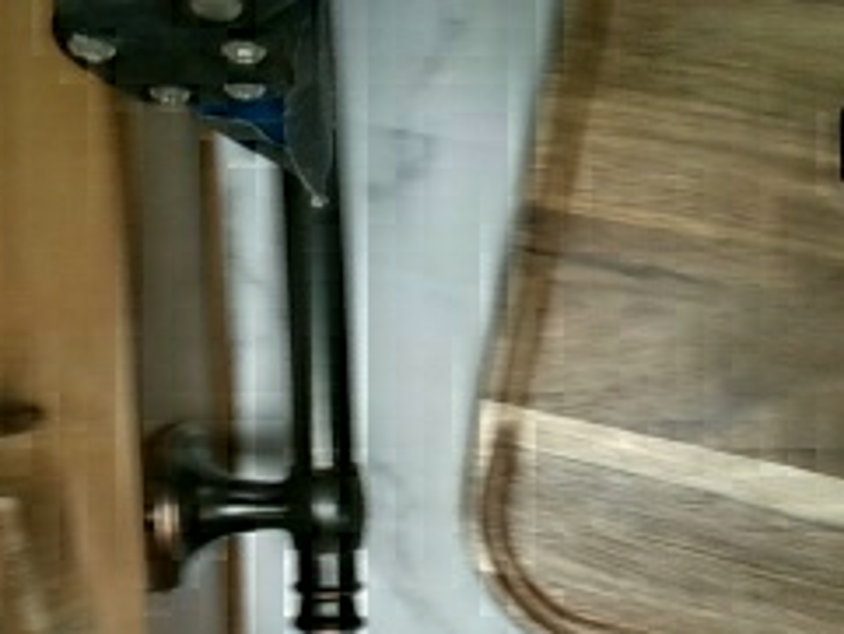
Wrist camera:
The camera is 413 millimetres above the counter.
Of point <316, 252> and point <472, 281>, point <316, 252> is higher.
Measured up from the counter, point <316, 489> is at 84 millimetres.
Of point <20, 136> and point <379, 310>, point <20, 136> is higher.
